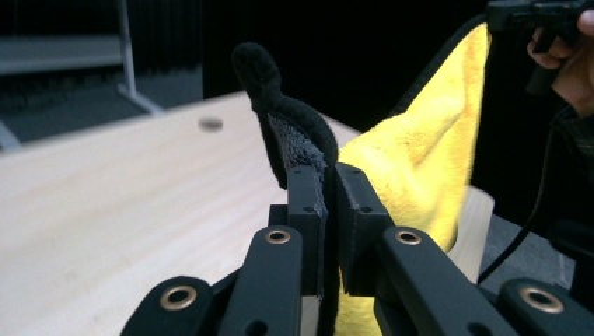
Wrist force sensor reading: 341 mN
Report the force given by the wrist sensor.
341 mN
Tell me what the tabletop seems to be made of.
The tabletop seems to be made of pale wood or a wood-look laminate.
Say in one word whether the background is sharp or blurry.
Blurry
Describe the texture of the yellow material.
The yellow material looks soft and fuzzy, like plush towelling.
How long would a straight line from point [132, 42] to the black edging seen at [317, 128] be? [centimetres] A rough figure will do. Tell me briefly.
The distance of point [132, 42] from the black edging seen at [317, 128] is about 250 cm.
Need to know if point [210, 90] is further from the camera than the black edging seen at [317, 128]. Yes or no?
Yes.
